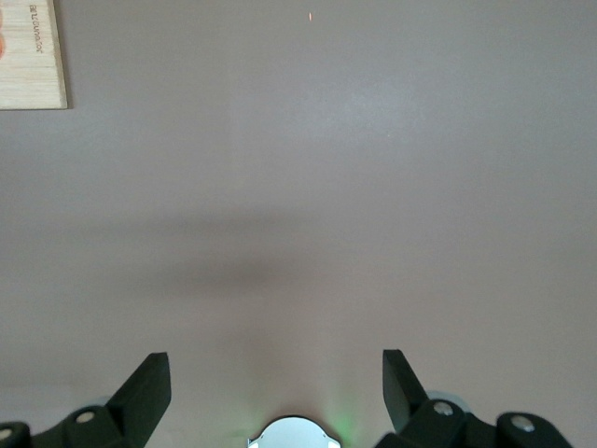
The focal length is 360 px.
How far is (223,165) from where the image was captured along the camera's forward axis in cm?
62.7

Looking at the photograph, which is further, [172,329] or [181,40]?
[172,329]

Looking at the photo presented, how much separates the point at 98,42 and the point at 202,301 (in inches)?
18.79

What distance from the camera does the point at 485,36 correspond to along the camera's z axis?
57.9 centimetres

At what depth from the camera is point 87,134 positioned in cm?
62.0

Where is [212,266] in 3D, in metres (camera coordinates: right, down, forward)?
(-0.163, 0.075, 0.664)

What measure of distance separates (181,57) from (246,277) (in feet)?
1.293

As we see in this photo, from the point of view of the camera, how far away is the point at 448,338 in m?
0.684

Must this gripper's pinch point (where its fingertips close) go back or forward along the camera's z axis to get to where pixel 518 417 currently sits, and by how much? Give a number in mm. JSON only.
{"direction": "back", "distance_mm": 68}

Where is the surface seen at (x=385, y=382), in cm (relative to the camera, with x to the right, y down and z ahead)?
(3.5, 6.4, 14.7)

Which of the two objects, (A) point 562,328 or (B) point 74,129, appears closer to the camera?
(B) point 74,129

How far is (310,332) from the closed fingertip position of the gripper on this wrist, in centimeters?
54.3

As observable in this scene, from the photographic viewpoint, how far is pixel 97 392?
720 mm

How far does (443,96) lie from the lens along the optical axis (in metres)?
0.599

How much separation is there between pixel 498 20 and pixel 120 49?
2.026 feet

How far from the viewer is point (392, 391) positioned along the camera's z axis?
0.447 ft

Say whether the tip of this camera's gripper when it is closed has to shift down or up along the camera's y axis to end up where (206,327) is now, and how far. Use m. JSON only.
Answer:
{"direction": "down", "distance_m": 0.134}

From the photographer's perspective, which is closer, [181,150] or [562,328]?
[181,150]

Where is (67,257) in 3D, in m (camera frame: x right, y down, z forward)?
(-0.433, 0.059, 0.664)

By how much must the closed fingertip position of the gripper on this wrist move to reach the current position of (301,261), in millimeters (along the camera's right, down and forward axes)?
(12, 6, 496)

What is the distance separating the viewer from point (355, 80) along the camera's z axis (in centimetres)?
59.6

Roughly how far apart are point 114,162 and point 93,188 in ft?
0.199

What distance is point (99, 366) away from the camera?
708 mm

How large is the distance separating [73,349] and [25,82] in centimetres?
49.4

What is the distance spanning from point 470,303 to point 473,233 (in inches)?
5.28
